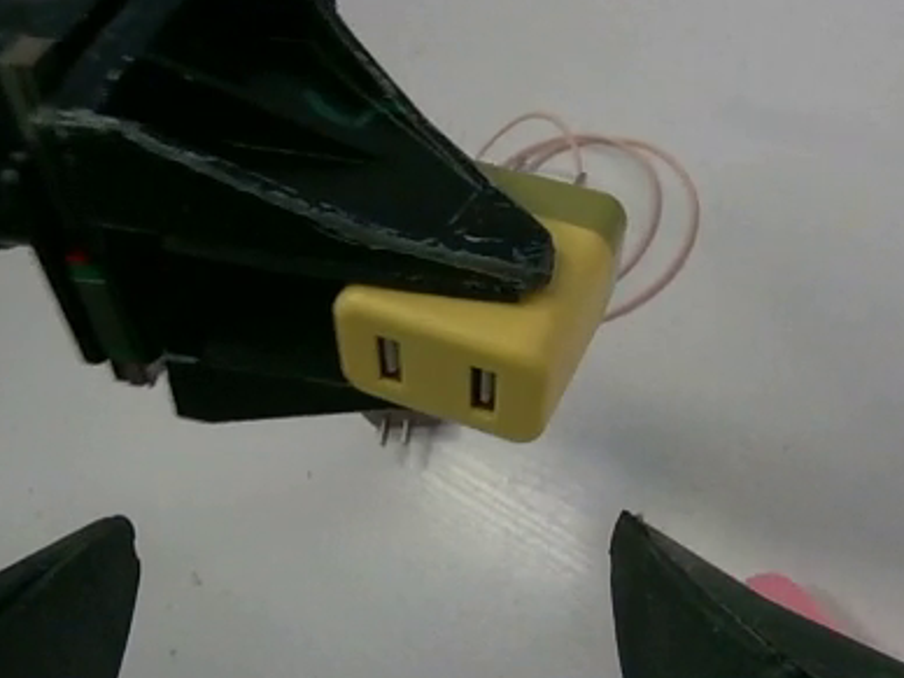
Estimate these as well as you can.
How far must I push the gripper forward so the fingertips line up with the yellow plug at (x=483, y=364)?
roughly 2.5 centimetres
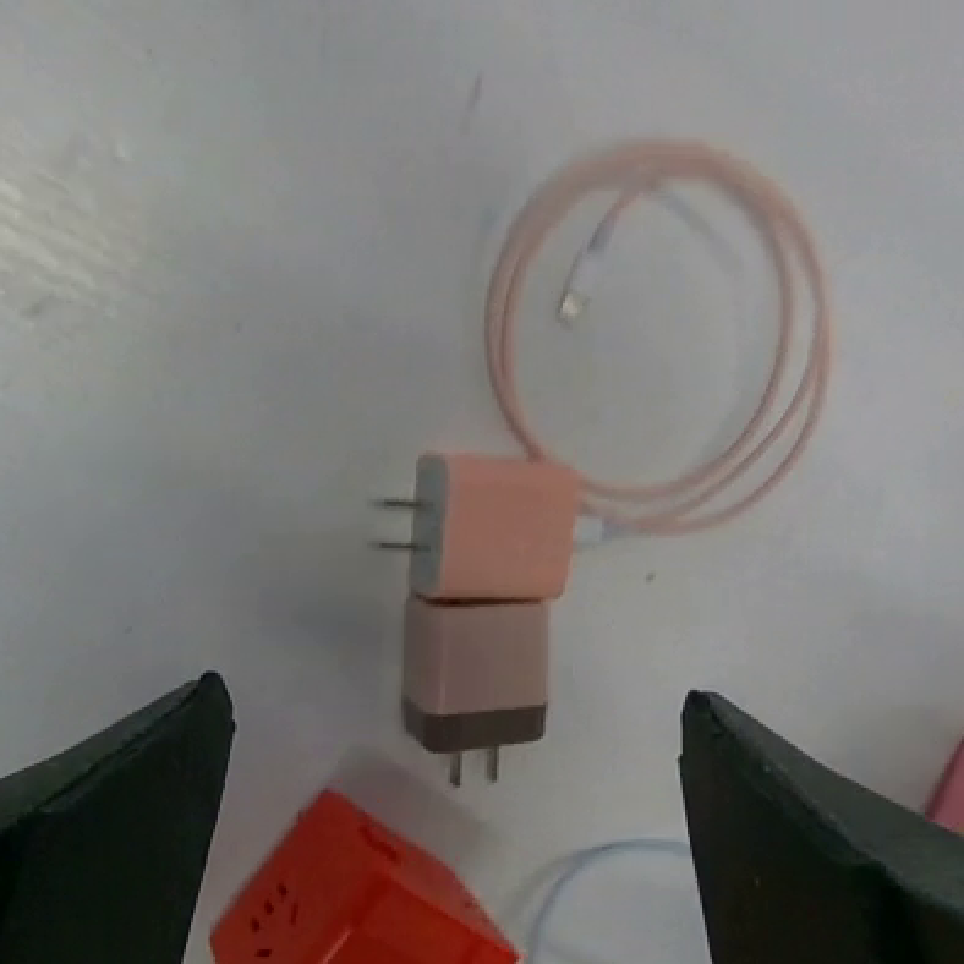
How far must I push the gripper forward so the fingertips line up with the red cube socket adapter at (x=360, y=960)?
roughly 0.5 centimetres
